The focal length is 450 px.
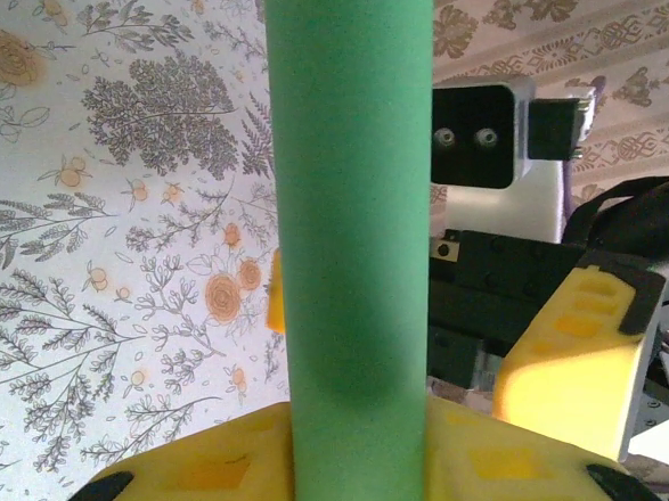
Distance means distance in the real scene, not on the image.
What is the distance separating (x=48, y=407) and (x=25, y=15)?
22.2 cm

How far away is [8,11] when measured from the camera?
0.255 metres

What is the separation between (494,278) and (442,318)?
0.096 feet

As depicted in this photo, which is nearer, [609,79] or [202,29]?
[202,29]

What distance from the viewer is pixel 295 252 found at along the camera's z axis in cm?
6.1

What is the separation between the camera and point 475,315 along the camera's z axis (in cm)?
18.3

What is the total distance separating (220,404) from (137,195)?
167mm

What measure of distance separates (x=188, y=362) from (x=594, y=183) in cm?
53.6

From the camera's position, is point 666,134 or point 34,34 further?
point 666,134

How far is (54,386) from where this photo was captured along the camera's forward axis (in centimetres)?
24.1

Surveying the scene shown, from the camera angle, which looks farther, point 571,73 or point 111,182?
point 571,73

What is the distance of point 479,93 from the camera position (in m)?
0.164

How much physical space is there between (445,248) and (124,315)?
20.6 cm

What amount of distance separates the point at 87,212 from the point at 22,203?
0.036 meters

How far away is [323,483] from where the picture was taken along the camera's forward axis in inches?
2.61

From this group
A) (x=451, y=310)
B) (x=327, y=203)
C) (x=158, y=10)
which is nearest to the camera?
(x=327, y=203)

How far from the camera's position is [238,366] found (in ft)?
1.199

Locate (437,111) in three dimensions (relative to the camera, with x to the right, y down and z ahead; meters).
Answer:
(0.041, -0.056, 0.176)

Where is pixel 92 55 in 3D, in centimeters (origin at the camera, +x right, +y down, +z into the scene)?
(-15.9, -12.8, 29.7)

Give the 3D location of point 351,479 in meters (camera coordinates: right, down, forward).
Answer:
(0.003, 0.034, 0.065)

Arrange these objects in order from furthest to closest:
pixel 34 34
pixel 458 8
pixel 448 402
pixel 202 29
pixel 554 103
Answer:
1. pixel 458 8
2. pixel 202 29
3. pixel 34 34
4. pixel 554 103
5. pixel 448 402

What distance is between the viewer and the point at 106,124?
0.296 meters

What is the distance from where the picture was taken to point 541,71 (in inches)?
22.07
